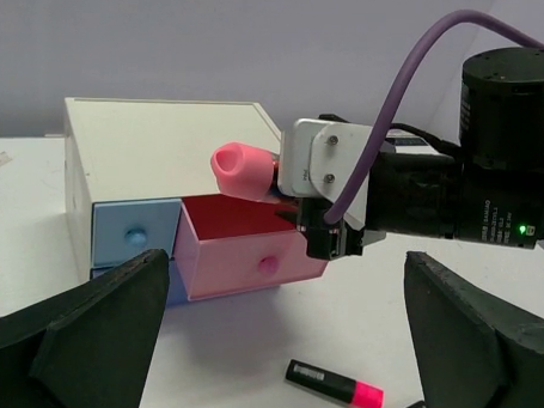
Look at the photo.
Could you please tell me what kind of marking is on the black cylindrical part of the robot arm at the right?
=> It has small, light-coloured printed text on it.
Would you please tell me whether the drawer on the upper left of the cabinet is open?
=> No, that drawer is closed.
Compute the depth of point (536, 324) in camera coordinates. A rough figure will do. Answer in a sentence.
=> The depth is 8 cm.
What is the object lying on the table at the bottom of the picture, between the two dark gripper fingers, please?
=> It is a black marker pen with a bright pink end.
Are the camera and point (446, 108) less than 200 cm apart?
=> Yes
Work out which of the point at (243, 169) and the pink drawer at (240, 255) is closer to the camera. Answer in a sentence.
=> The point at (243, 169) is nearer the lens.
